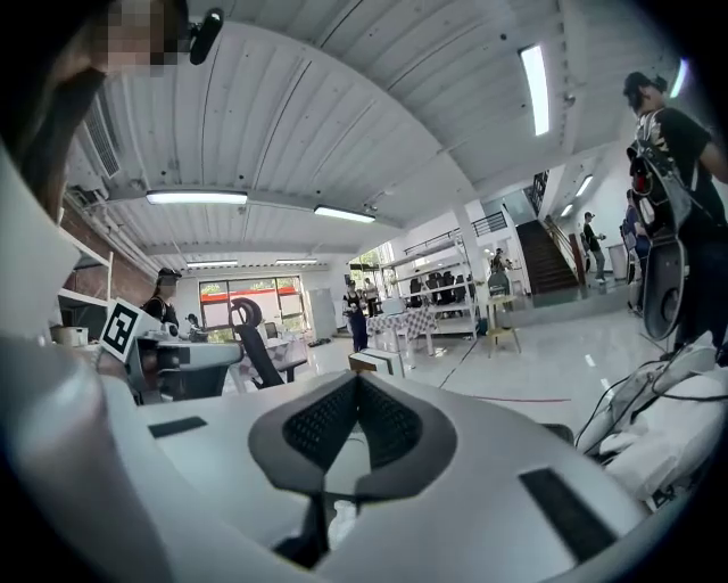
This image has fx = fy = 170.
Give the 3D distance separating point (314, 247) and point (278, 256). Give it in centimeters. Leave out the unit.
102.1
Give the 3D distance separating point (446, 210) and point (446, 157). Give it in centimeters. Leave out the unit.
157.7
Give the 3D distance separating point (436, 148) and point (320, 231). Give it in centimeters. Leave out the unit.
287.6
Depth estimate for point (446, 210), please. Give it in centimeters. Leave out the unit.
324.3
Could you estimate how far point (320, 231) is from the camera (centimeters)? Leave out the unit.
381.6
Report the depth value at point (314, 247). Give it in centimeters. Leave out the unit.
446.8
